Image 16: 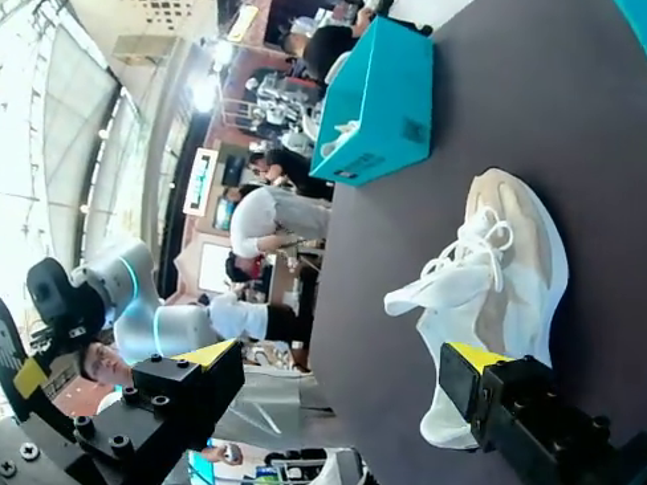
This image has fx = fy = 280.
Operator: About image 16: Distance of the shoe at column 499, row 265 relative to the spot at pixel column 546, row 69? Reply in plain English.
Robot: About 26.8 cm.
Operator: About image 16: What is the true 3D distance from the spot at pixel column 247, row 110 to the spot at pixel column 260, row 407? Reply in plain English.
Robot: I'd say 632.1 cm.
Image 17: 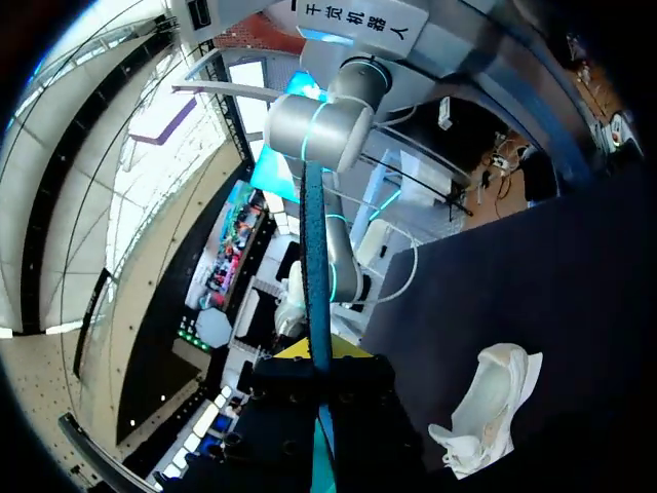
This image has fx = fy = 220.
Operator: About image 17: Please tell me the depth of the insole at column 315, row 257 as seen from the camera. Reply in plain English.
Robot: Somewhere near 7.6 cm.
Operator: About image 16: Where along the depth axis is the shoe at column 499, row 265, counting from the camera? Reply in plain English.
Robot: Estimated at 18.8 cm.
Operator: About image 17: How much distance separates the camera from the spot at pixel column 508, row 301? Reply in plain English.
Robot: I'd say 30.4 cm.
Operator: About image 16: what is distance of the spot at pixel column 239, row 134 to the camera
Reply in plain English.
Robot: 602.0 cm, roughly.
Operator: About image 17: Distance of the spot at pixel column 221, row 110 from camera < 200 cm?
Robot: No
